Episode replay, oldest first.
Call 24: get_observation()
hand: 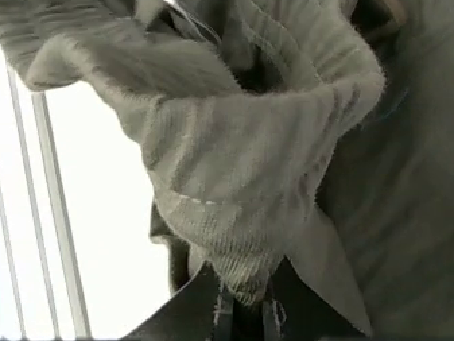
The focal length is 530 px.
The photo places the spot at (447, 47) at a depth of 18.8 cm.
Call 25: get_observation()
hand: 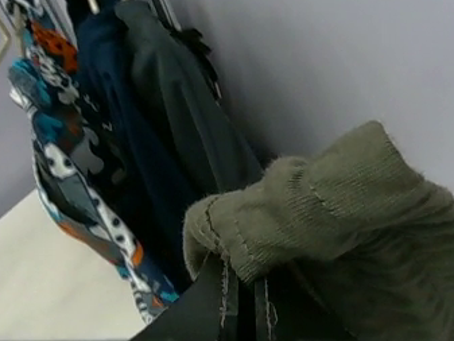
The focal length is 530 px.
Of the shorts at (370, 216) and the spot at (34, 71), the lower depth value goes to the shorts at (370, 216).
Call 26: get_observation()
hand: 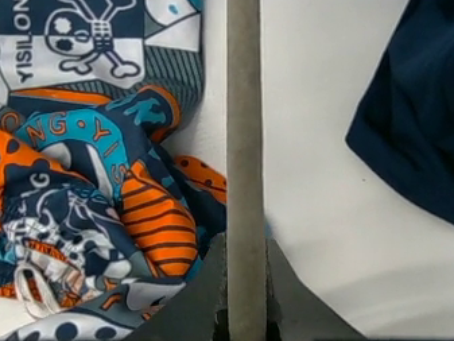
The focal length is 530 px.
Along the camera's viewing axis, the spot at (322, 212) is 42.9 cm out.
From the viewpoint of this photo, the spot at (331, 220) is 42.7 cm away.
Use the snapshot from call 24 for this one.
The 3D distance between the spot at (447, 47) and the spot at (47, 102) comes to 25.9 cm.
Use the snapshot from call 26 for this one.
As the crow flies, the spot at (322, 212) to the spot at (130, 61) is 21.1 cm.
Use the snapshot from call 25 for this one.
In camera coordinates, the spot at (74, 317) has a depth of 81.6 cm.
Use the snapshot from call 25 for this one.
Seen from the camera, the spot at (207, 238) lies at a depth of 11.7 cm.
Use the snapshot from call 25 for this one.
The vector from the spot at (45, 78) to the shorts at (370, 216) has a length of 48.9 cm.
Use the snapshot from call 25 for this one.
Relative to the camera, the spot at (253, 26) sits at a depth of 67.6 cm.
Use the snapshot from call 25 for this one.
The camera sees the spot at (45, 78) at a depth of 53.5 cm.
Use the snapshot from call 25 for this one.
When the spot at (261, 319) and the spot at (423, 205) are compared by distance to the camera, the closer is the spot at (261, 319).
